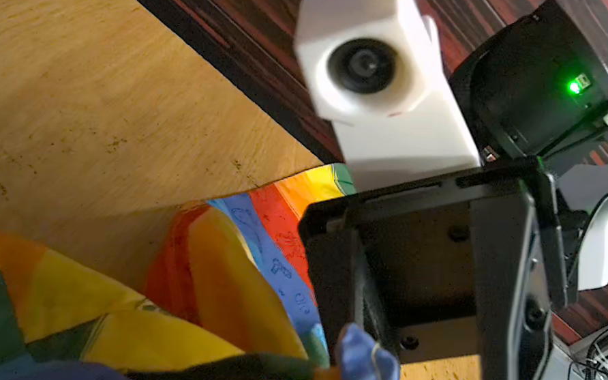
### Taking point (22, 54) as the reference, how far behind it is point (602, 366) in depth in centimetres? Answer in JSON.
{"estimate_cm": 34.8}

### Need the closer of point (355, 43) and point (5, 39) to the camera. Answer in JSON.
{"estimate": "point (355, 43)"}

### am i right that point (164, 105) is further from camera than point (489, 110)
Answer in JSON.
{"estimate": true}

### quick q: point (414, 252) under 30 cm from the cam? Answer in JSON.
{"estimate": true}

